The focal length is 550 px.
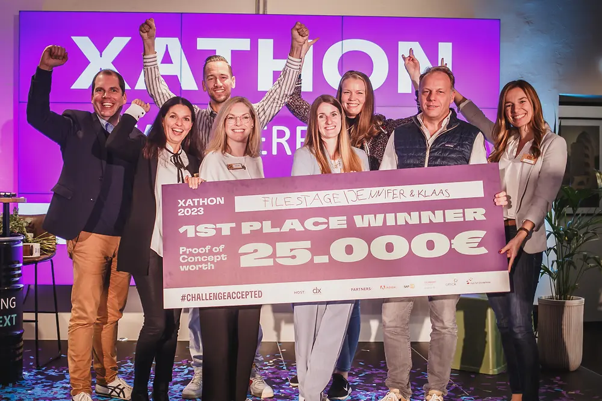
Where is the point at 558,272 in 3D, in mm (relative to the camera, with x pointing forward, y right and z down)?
(3953, 1862, 521)

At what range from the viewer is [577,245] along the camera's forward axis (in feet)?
12.9

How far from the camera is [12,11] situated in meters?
4.45

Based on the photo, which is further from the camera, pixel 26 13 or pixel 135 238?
pixel 26 13

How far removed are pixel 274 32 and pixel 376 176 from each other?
85.4 inches

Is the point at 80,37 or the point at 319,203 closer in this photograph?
the point at 319,203

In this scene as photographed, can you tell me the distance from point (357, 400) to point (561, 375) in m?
1.58

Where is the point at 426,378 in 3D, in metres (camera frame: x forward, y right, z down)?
(3.65, 0.84, 1.19)

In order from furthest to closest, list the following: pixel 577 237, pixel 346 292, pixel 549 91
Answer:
pixel 549 91 > pixel 577 237 > pixel 346 292

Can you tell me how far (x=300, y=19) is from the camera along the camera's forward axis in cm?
441

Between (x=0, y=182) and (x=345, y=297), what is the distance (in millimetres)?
3262

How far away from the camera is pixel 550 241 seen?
15.6 ft

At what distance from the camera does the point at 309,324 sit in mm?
2707

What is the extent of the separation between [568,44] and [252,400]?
3916 millimetres

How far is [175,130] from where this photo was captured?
2787mm

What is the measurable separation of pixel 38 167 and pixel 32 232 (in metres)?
0.58

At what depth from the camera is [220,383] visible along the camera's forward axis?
102 inches

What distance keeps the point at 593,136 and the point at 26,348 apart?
5.40 meters

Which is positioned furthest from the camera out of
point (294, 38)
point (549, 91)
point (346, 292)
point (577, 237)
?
point (549, 91)

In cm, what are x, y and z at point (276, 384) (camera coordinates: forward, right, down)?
(349, -16, 117)

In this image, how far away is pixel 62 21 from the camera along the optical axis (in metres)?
4.33

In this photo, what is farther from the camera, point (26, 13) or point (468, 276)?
point (26, 13)

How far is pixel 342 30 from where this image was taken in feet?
14.5
